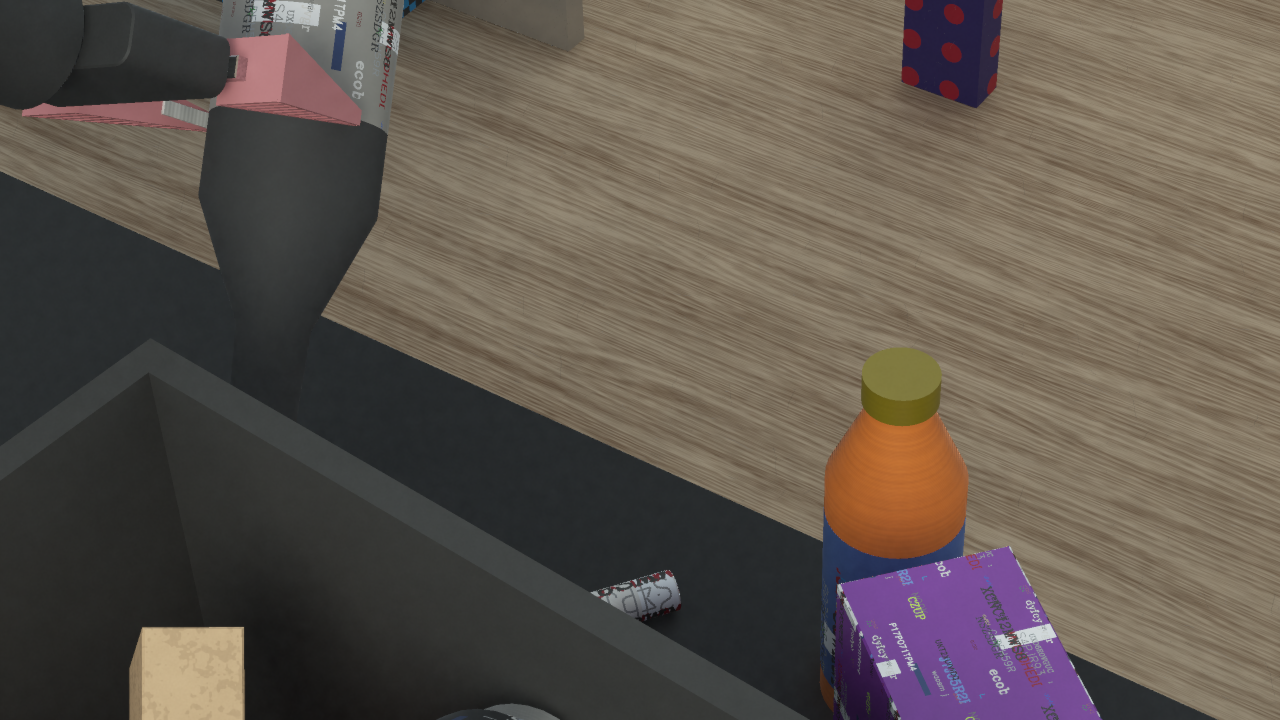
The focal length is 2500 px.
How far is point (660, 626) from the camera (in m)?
1.088
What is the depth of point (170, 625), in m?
0.963
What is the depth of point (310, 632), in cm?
92.3
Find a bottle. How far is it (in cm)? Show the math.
Location: (296, 186)
Edge pixels: (199, 192), (377, 214)
Span in the image = sqrt((377 - 199)^2 + (214 - 192)^2) = 179 px
Actual span ≈ 7.4 cm
Distance from the camera = focal length * actual span / span in the image = 2500 * 7.4 / 179 = 103.4 cm
